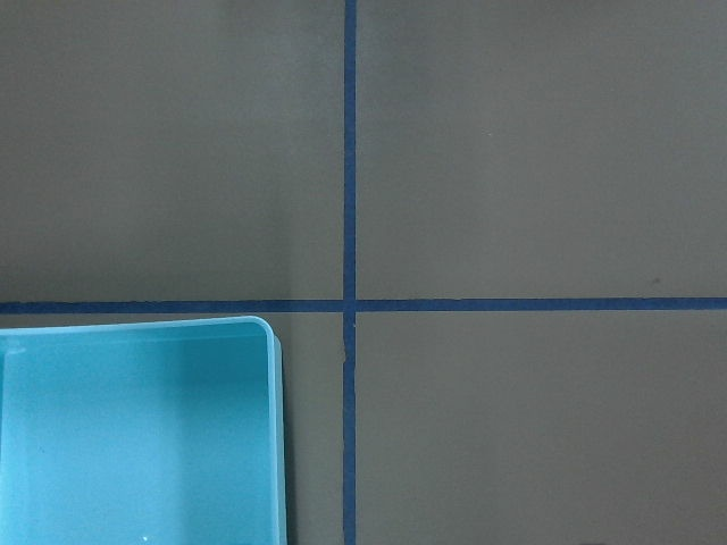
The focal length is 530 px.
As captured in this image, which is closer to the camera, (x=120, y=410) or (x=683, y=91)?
(x=120, y=410)

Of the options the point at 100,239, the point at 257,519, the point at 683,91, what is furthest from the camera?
the point at 683,91

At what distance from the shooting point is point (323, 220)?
0.45 m

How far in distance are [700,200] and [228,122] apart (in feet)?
1.39

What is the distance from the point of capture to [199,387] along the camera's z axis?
0.43 m

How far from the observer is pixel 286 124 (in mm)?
464

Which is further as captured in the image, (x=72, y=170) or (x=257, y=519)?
(x=72, y=170)

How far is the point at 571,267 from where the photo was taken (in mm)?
455

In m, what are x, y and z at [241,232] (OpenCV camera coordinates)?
(-0.106, -0.033, 0.451)

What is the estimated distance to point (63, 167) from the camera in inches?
17.82

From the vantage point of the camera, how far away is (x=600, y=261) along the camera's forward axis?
0.46 meters

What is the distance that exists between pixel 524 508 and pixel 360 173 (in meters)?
0.31

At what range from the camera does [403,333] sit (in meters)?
0.44

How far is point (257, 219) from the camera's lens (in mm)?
452

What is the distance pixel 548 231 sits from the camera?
1.505 ft

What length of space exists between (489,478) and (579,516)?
0.263 feet

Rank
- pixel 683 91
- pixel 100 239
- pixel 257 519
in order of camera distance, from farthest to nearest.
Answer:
pixel 683 91 → pixel 100 239 → pixel 257 519

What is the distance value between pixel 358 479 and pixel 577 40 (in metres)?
0.43

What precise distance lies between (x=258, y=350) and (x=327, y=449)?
0.325 feet

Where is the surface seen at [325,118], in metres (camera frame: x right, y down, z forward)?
(-0.035, -0.135, 0.466)

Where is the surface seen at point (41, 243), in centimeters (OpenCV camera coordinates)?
(-27.4, -2.3, 44.4)

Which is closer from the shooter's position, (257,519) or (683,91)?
(257,519)

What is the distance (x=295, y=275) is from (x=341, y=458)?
0.16 metres
